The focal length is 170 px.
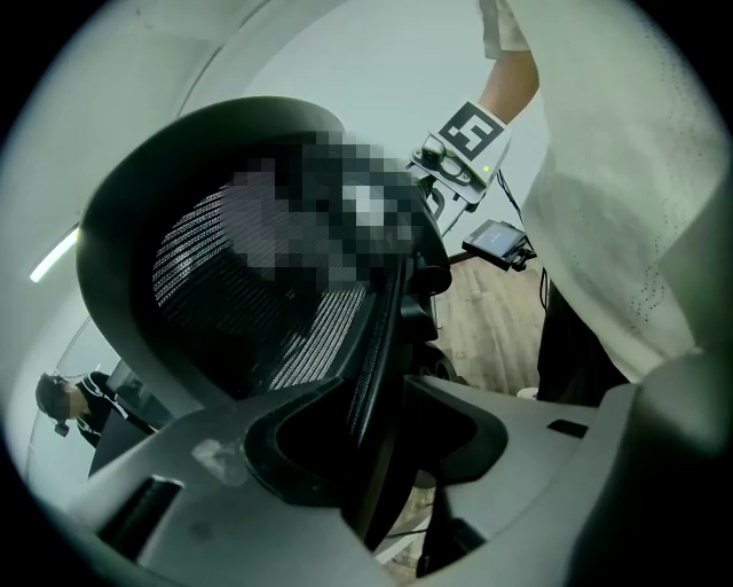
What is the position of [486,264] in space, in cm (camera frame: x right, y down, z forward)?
(107.2, -25.7, 138.2)

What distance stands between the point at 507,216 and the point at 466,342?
1163 millimetres

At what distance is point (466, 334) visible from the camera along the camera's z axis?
1090mm

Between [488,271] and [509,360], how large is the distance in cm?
81.2

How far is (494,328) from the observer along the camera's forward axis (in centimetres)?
98.8

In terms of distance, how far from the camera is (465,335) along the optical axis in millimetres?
1089

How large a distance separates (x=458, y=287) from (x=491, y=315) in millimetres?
418

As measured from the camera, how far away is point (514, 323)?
36.00 inches

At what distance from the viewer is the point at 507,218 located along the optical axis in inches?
47.66

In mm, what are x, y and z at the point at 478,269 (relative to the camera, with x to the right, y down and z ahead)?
(994, -204, 1402)

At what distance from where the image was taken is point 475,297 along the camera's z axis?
1236mm

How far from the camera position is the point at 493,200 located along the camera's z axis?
1175mm

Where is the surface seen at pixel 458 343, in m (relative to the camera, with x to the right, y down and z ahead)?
(0.621, 0.349, 1.081)

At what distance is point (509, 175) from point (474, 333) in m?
1.28

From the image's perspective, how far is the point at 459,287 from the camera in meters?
1.40

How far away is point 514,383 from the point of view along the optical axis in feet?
2.32
